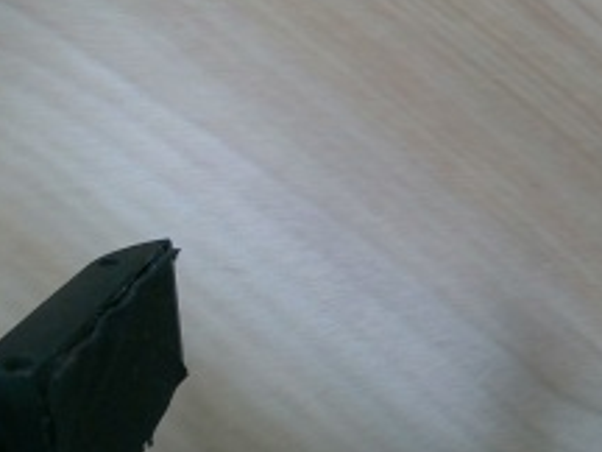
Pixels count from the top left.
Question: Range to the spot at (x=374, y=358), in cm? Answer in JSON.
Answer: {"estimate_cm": 12.9}

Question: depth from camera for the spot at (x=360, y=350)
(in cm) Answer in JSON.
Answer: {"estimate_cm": 13.0}

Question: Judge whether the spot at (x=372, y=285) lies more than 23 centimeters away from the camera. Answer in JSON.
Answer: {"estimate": false}

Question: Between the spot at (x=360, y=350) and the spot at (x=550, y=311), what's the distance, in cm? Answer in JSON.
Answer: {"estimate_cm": 4.4}

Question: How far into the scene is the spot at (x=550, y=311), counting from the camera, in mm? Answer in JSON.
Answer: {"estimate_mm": 130}

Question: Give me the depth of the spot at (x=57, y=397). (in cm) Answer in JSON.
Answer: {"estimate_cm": 6.5}

